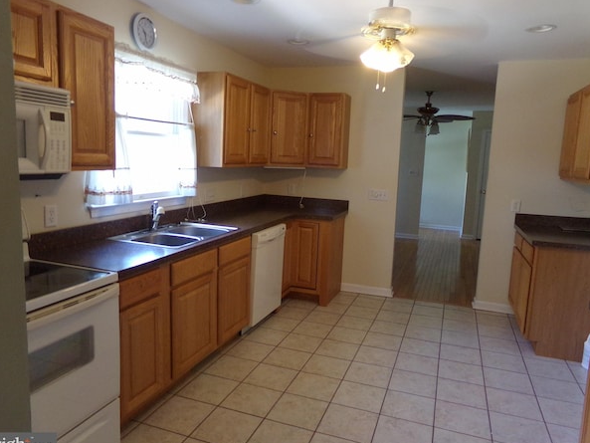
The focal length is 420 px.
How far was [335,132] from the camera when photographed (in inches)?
170

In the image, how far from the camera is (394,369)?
2.99m

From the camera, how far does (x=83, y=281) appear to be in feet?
5.87

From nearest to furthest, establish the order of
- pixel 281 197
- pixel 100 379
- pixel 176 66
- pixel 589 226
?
pixel 100 379 < pixel 176 66 < pixel 589 226 < pixel 281 197

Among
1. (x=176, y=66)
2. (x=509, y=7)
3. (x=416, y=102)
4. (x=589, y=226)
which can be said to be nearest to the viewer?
(x=509, y=7)

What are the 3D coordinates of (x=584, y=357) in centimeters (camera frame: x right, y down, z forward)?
(216, 102, 316)

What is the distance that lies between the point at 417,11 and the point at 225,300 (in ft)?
7.57

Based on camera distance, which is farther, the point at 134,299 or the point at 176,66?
the point at 176,66

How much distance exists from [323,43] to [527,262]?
2.48m

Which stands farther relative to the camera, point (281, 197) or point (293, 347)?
point (281, 197)

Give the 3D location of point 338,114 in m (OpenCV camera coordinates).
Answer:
(0.44, -1.08, 4.29)

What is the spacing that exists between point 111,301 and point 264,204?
306cm

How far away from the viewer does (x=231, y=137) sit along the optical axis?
140 inches

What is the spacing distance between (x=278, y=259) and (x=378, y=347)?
3.75ft

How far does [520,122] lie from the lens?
399 centimetres

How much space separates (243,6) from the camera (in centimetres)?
278

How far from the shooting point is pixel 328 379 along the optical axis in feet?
9.28

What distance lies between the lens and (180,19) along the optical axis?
10.2 feet

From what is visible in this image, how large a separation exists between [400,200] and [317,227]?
14.4ft

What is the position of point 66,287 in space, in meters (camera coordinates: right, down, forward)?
(-0.91, 0.26, 1.70)

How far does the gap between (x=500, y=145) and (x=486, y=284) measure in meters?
1.38

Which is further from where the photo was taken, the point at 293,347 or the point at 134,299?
the point at 293,347

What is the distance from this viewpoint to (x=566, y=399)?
106 inches
